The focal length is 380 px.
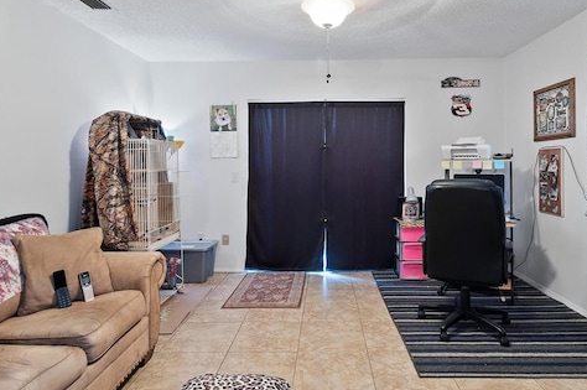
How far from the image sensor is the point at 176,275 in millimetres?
4166

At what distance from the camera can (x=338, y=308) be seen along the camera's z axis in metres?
3.46

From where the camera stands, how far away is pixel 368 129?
452 centimetres

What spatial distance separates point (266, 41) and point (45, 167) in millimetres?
2231

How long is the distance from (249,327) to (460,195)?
74.8 inches

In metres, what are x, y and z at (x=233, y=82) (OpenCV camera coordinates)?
(-0.72, -1.36, 4.58)

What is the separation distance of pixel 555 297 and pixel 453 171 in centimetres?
151

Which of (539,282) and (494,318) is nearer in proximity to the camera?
(494,318)

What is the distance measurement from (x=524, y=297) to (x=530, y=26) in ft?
8.25

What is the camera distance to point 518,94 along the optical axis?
408 cm

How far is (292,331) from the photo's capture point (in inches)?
119

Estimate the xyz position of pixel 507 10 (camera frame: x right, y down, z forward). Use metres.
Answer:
(1.73, -1.49, 2.97)

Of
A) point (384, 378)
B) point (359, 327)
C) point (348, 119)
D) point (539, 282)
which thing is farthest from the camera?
point (348, 119)

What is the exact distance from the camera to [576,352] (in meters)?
2.55

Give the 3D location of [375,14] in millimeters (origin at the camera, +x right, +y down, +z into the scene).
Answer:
(673, -1474, 3028)

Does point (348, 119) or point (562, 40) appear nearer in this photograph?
point (562, 40)

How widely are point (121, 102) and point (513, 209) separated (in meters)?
4.37

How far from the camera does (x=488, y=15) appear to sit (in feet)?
10.1

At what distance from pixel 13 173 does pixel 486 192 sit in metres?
3.18

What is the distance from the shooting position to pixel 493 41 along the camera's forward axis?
3.76m

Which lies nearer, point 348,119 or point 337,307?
point 337,307

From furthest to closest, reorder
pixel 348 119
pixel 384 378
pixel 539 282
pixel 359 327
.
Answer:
pixel 348 119, pixel 539 282, pixel 359 327, pixel 384 378

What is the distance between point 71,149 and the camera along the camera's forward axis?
324 cm
